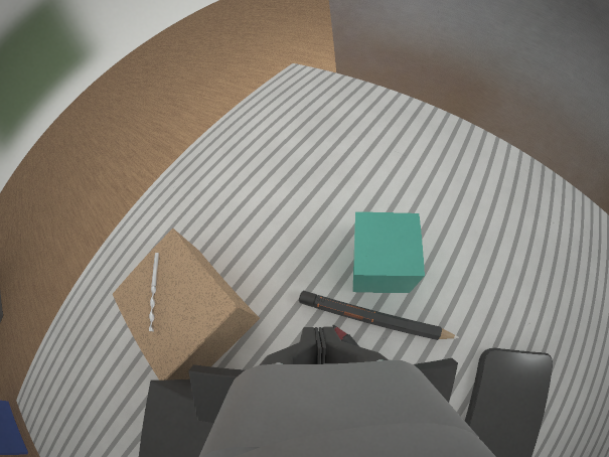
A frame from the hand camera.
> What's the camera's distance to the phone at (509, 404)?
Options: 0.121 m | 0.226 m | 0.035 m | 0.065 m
0.121 m
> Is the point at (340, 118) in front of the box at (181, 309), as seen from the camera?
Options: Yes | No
No
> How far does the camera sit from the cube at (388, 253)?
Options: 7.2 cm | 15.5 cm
15.5 cm
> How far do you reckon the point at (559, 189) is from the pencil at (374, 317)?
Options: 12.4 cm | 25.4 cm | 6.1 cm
25.4 cm
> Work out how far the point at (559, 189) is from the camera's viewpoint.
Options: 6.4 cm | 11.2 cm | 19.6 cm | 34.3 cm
19.6 cm
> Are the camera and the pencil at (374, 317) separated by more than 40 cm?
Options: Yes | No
No
